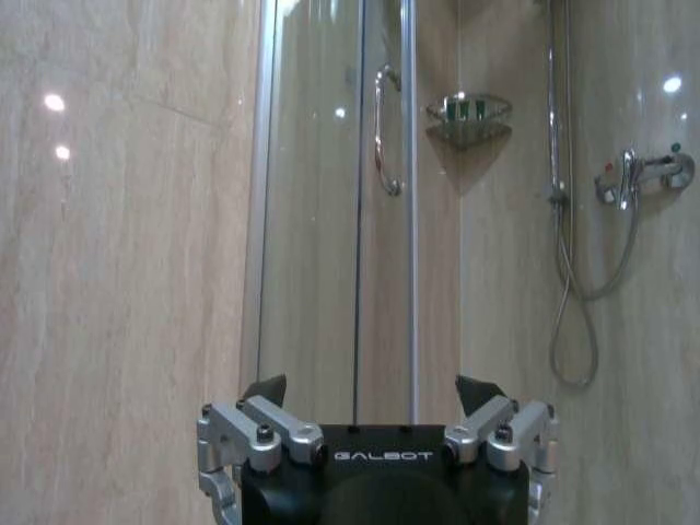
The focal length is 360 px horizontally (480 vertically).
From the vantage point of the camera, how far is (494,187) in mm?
1254

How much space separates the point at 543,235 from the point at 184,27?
3.520 feet

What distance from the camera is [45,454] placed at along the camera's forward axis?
59.0 cm

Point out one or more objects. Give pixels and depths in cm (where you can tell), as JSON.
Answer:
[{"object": "wall tiles", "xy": [111, 218], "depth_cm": 66.4}, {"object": "shower glass", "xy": [317, 218]}]

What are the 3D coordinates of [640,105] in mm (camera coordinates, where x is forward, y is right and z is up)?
(954, 780, 331)

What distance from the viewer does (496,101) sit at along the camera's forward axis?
122.7 centimetres

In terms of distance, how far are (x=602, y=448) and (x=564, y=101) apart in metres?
0.770

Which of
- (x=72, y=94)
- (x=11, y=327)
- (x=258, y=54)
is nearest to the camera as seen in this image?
(x=11, y=327)

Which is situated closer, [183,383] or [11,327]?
[11,327]

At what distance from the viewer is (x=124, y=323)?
0.666 meters

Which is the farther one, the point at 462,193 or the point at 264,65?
the point at 462,193

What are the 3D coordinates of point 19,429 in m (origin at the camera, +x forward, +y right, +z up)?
(0.574, -0.542, -0.196)

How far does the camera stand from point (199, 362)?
74.1cm

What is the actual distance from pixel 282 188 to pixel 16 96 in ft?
1.533

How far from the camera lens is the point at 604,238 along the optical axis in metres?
0.991

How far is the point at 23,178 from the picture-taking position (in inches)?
23.44

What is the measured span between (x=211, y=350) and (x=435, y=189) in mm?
854

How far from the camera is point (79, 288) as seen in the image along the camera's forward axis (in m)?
0.629
